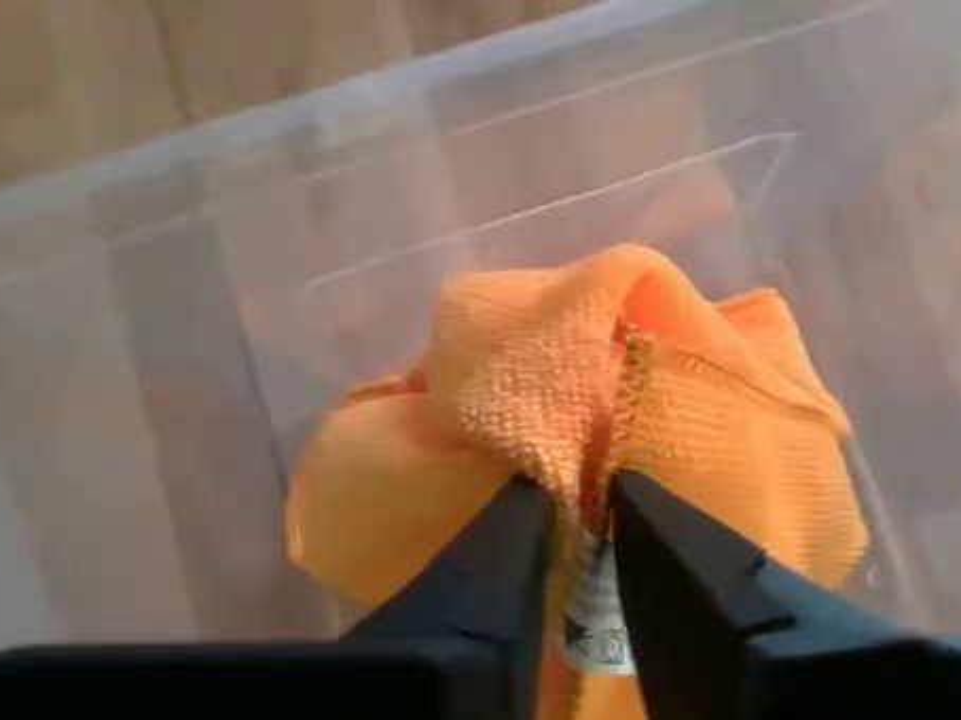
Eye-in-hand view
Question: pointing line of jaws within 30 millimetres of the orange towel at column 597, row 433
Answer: yes

